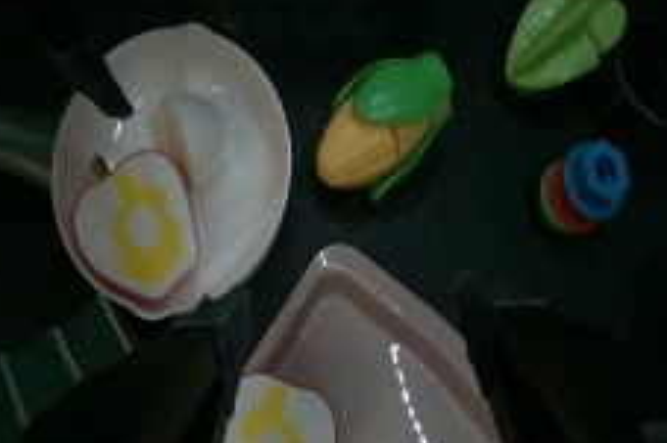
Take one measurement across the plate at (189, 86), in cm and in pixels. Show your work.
Real span ≈ 11.6 cm
Edge pixels: (55, 209), (286, 132)
Span in pixels = √((286 − 55)² + (209 − 132)²) = 243 px
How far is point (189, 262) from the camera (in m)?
0.231
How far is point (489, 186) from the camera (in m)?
0.280
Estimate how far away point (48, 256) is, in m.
0.244
